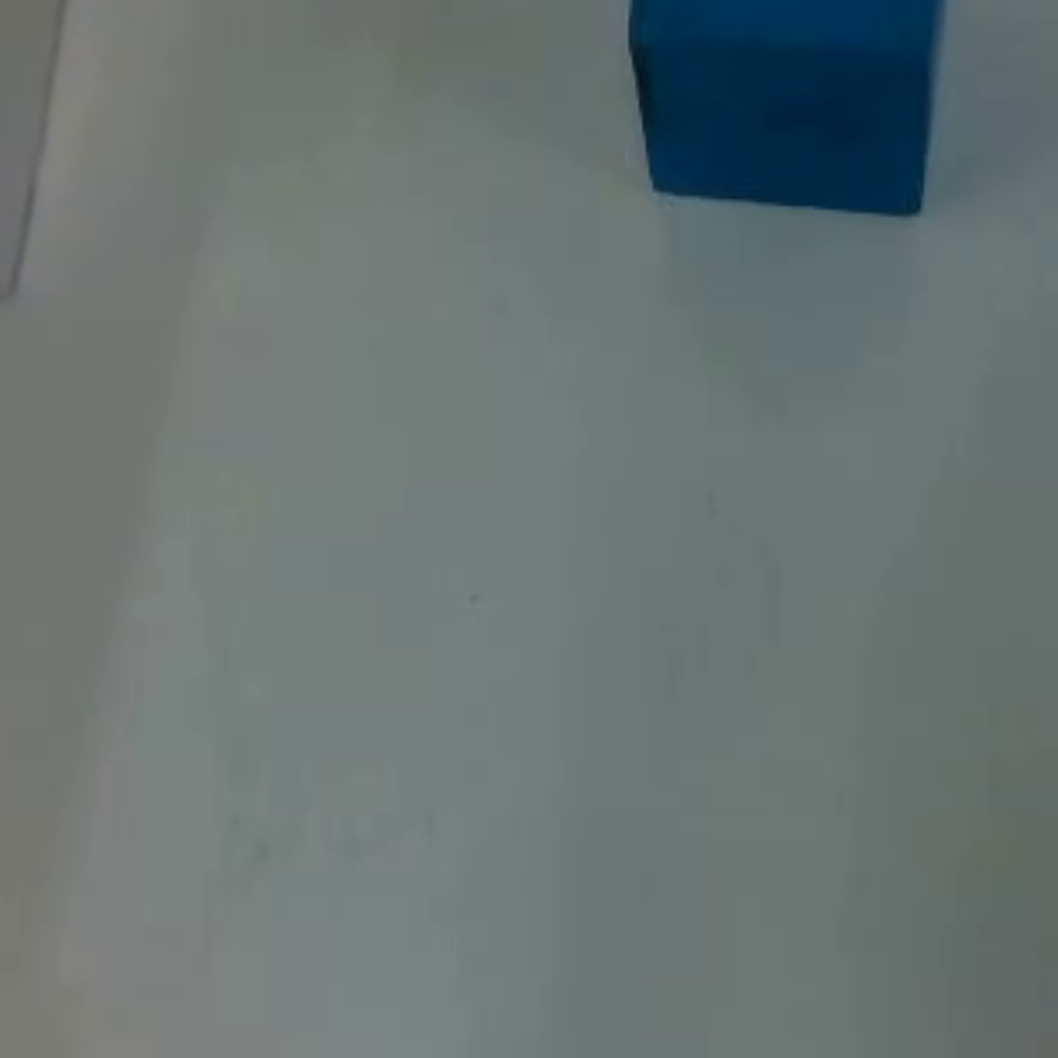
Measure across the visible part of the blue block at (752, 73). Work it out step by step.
True span ~ 4.8 cm
Endpoints: (637, 73), (932, 73)
Span in the image = 932 - 637 = 295 px
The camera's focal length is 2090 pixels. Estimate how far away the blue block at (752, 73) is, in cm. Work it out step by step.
Depth = focal length * true span / span in the image = 2090 * 4.8 / 295 = 34.0 cm
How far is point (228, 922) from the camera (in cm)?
35.3
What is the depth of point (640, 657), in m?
0.360
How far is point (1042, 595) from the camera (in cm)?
35.8
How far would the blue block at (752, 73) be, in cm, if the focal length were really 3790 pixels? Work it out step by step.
Depth = focal length * true span / span in the image = 3790 * 4.8 / 295 = 61.7 cm
